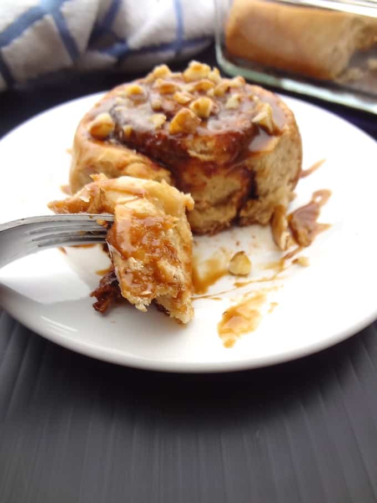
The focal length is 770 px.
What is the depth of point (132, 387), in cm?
24.9
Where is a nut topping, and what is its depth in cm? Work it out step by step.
Pixel: (265, 118)
Opposite edges: (260, 103), (271, 133)
Size in the image = sqrt((271 - 260)^2 + (133 - 103)^2) = 32 px
Actual size: about 1.2 cm
Depth = focal length * actual size / size in the image = 770 * 1.2 / 32 = 28.9 cm
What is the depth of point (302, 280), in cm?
26.8
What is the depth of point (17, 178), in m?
0.308
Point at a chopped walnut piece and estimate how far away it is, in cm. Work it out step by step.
Pixel: (280, 227)
Opposite edges: (278, 204), (283, 249)
Size in the image = sqrt((283 - 278)^2 + (249 - 204)^2) = 45 px
Actual size: about 1.7 cm
Depth = focal length * actual size / size in the image = 770 * 1.7 / 45 = 29.1 cm
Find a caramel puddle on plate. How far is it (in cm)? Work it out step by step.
Pixel: (241, 318)
Opposite edges: (222, 341), (264, 291)
Size in the image = sqrt((264 - 222)^2 + (341 - 291)^2) = 65 px
Actual size: about 2.1 cm
Depth = focal length * actual size / size in the image = 770 * 2.1 / 65 = 24.9 cm
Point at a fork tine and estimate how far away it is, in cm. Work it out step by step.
Pixel: (69, 234)
Opposite edges: (32, 237), (106, 231)
Size in the image = sqrt((106 - 32)^2 + (237 - 231)^2) = 74 px
Actual size: about 2.5 cm
Depth = focal length * actual size / size in the image = 770 * 2.5 / 74 = 26.0 cm
